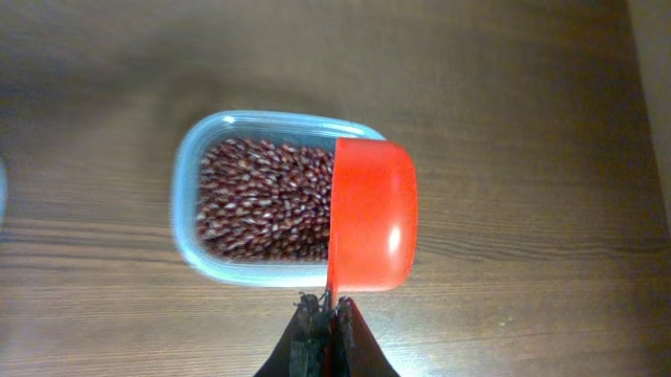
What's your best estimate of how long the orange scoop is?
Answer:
50mm
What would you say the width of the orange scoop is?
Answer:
27mm
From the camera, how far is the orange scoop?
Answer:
106mm
